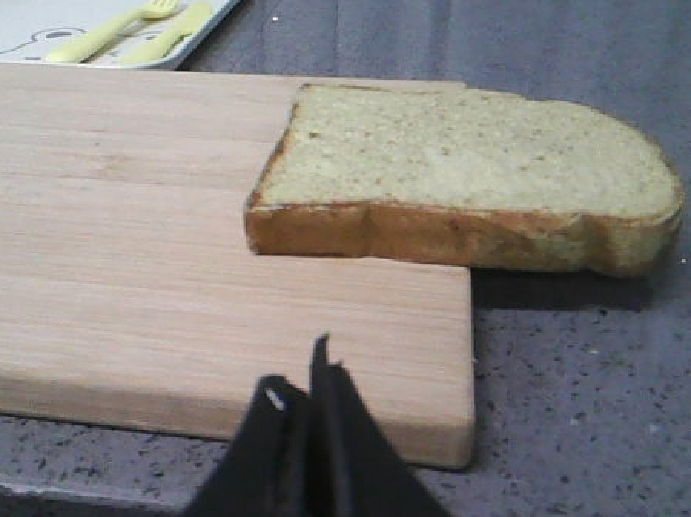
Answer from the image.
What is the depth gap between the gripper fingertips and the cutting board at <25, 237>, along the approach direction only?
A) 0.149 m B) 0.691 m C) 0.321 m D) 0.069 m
A
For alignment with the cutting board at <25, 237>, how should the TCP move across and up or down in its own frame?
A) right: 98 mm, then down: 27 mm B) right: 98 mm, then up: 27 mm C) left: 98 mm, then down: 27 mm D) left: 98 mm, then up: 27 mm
C
